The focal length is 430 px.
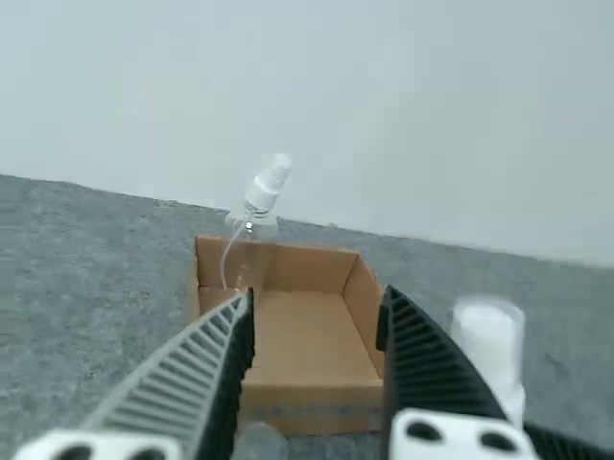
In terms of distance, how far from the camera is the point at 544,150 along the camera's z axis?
2.048ft

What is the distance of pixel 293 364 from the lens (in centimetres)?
40.2

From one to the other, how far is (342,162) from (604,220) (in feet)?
1.518

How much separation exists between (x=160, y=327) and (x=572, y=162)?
0.610 metres

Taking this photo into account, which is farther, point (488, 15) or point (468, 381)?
point (488, 15)

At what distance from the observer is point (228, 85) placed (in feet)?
1.736

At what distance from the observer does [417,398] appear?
0.084 meters

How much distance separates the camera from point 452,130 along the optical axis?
1.937 ft

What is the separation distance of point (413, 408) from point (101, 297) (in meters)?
0.388

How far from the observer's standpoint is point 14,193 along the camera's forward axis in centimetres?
49.6

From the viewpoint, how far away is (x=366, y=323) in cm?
45.6

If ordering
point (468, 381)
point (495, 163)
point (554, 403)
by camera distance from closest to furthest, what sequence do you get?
point (468, 381) → point (554, 403) → point (495, 163)

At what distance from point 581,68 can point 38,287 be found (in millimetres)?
672

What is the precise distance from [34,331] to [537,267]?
69.6 cm

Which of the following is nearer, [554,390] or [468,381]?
[468,381]

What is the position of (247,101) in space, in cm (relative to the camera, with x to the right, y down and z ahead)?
(-7.3, -16.5, 54.2)

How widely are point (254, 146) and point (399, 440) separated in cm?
53.5

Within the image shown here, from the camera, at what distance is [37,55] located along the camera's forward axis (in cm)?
49.0

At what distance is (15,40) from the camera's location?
0.480m

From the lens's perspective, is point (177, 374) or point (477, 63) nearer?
point (177, 374)

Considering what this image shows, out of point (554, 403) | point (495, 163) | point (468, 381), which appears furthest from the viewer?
point (495, 163)

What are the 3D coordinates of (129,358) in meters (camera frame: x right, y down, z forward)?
(-0.146, 0.104, 0.359)

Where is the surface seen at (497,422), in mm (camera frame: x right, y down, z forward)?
(34, 34, 78)
